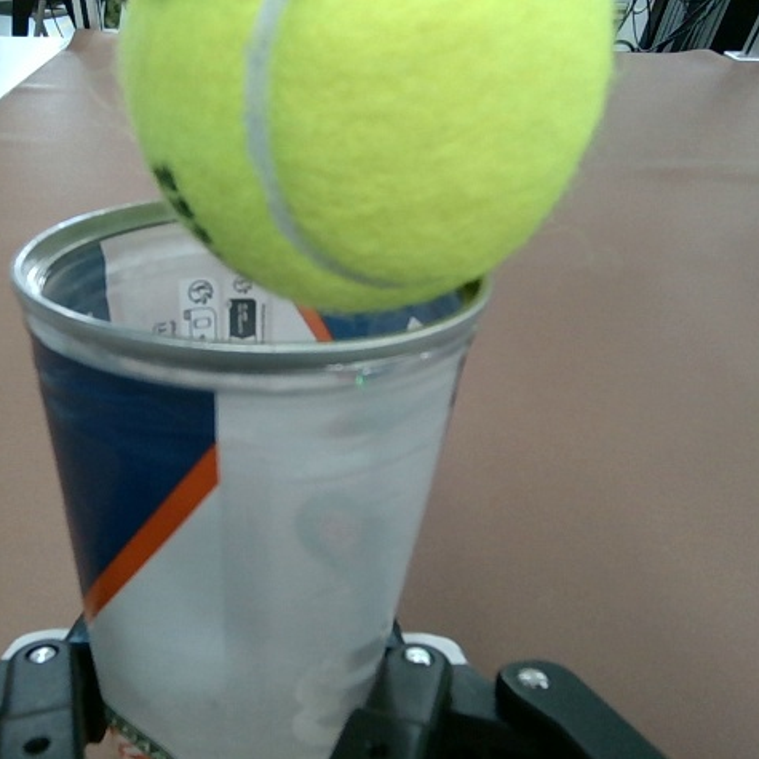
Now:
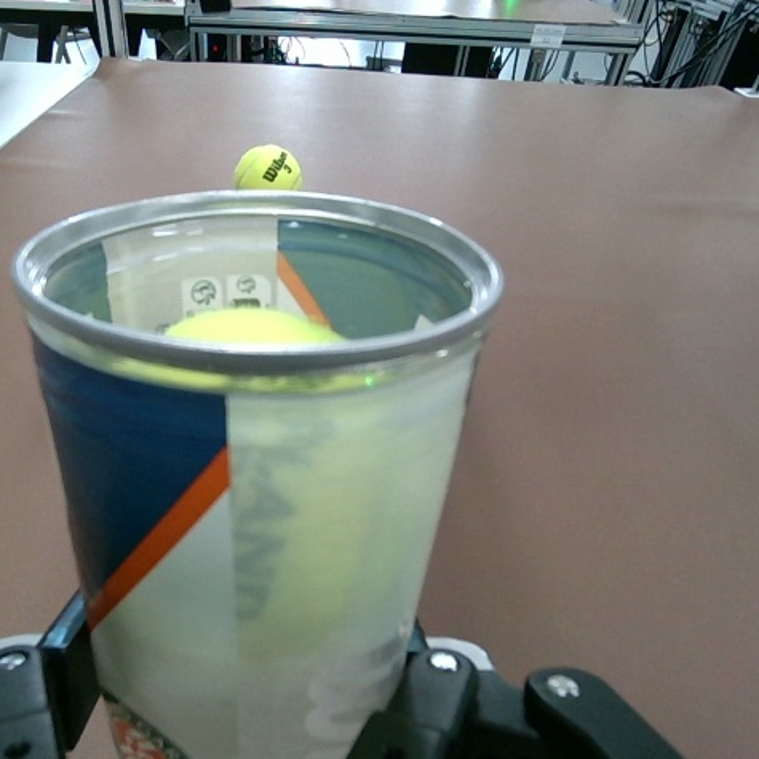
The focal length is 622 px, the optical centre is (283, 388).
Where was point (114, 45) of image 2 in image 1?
[88, 17]
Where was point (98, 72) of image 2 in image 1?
[72, 45]
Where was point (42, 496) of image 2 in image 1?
[13, 477]
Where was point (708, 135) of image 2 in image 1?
[698, 98]
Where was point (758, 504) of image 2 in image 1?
[753, 468]
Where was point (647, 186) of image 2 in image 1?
[637, 151]
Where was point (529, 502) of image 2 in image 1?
[520, 472]
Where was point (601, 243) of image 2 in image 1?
[591, 209]
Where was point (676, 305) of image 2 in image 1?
[668, 270]
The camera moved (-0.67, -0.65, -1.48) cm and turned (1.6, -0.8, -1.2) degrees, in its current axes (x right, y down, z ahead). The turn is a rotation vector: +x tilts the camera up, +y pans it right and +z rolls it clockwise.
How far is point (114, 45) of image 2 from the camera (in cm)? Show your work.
In image 1: (88, 17)
Lens distortion: small
Without the rotation = (88, 17) rotated by (-1.6, 0.8, 1.2) degrees = (108, 38)
Parallax in y = 38 - 45 = -7 px, too small to triangulate
Depth ≈ 130.9 cm
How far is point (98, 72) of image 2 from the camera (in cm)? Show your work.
In image 1: (72, 45)
Lens distortion: small
Without the rotation = (72, 45) rotated by (-1.6, 0.8, 1.2) degrees = (92, 65)
Parallax in y = 65 - 72 = -7 px, too small to triangulate
Depth ≈ 111.0 cm
